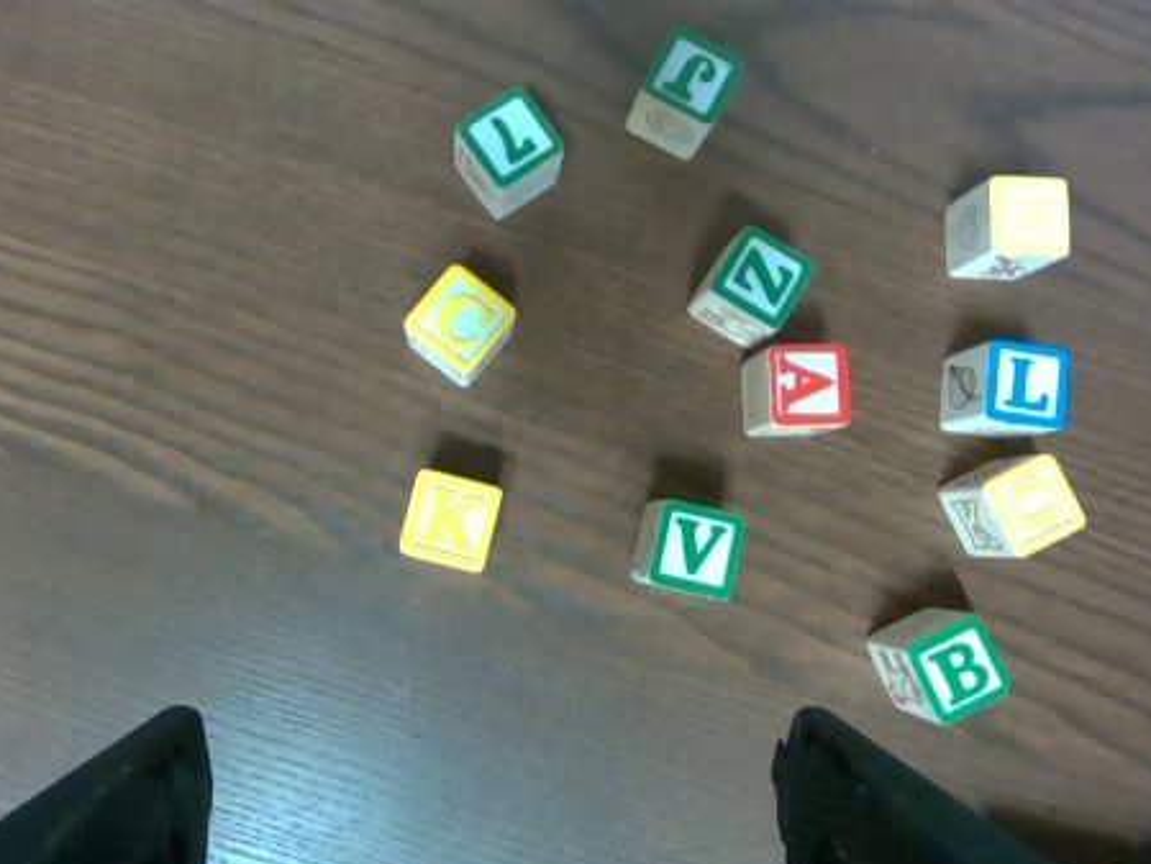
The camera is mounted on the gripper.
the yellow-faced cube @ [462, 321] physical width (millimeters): 32
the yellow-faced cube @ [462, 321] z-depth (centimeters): 29.5
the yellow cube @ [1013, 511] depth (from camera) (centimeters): 29.7
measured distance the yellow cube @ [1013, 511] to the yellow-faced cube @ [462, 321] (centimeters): 20.9
